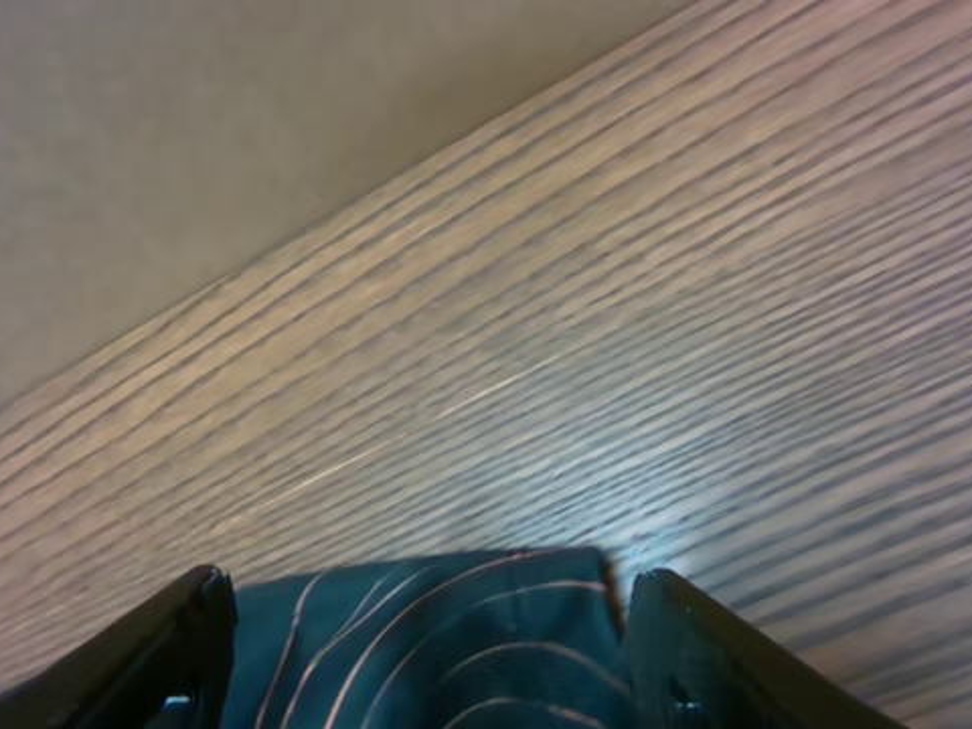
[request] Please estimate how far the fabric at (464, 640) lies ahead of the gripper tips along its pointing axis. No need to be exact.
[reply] Roughly 3 cm
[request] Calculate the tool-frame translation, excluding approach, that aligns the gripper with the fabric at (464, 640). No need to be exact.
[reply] Right: 1 cm and down: 4 cm
